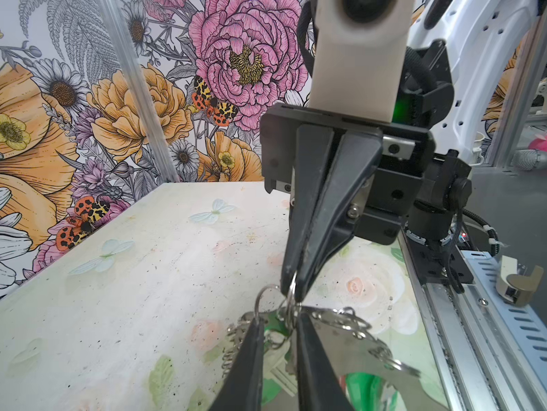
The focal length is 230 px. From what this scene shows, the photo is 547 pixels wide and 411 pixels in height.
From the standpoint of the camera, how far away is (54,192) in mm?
555

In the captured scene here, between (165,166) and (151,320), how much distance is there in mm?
625

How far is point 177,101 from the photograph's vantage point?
2.449 feet

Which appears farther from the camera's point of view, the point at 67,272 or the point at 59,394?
the point at 67,272

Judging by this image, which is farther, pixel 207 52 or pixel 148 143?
pixel 148 143

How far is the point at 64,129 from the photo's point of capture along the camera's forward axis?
1.864ft

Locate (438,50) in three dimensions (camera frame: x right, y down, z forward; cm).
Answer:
(16.4, -14.4, 21.8)

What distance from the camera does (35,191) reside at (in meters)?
0.52

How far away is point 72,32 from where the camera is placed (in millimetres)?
575

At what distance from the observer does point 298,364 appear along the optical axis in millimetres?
80

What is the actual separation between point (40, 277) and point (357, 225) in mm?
634

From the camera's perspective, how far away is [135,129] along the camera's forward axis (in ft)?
2.48

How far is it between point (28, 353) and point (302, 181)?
482 mm

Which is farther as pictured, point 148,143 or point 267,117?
point 148,143

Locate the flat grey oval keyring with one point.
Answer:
(351,350)

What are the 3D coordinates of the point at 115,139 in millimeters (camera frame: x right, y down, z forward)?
(-467, -184, 690)

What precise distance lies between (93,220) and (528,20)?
36.26 inches

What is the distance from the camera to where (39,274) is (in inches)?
19.40
